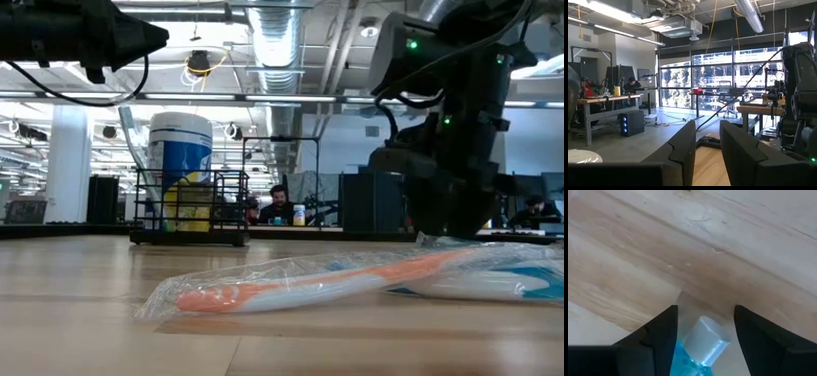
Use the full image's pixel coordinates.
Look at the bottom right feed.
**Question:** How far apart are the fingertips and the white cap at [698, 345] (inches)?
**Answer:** 0.9in

